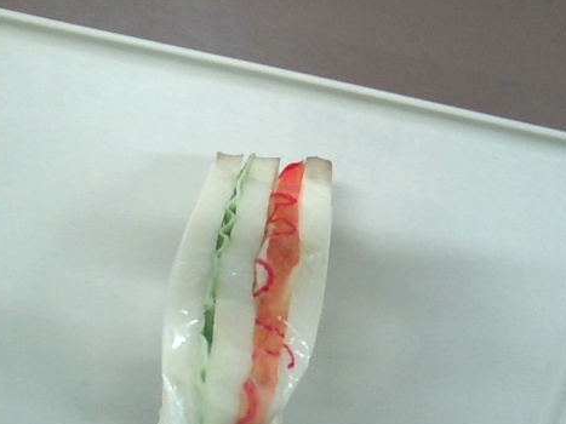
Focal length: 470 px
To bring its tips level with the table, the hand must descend 9.4cm.
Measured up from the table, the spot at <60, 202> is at 0.0cm.
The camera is 23.8cm above the table.
